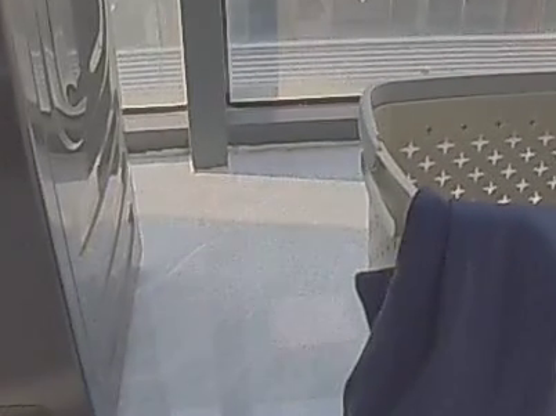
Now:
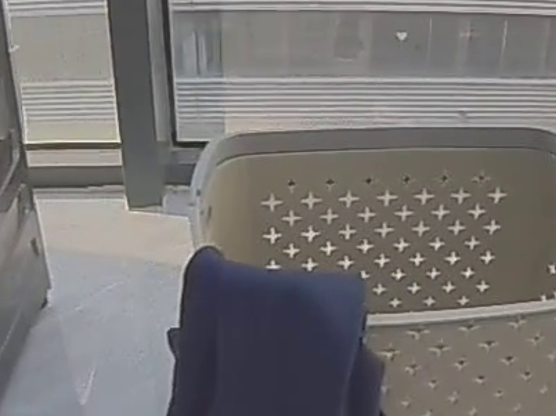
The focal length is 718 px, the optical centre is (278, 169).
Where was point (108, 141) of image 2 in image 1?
[165, 105]
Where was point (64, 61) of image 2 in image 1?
[115, 26]
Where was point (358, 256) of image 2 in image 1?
[483, 198]
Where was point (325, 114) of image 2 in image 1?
[376, 69]
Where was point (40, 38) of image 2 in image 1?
hidden
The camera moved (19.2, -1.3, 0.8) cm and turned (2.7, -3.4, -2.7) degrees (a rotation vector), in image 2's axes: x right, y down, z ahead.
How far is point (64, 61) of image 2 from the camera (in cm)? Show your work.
In image 1: (115, 26)
Lens distortion: too large to triangulate
Depth by eye: about 131.2 cm
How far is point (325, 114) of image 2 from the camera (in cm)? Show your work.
In image 1: (376, 69)
Lens distortion: small
With the camera's turn undone = (376, 69) rotated by (-2.7, 3.4, 2.7) degrees = (423, 108)
Disparity in x = 423 - 325 = 98 px
Pixels from centre = 423 - 278 = 145 px
Depth = (focal length * move right - pixels from centre * move ahead) / disparity = (718 * 19.2 - 145 * 0.8) / 98 = (13785.6 - 116) / 98 = 13669.6 / 98 = 139.5 cm
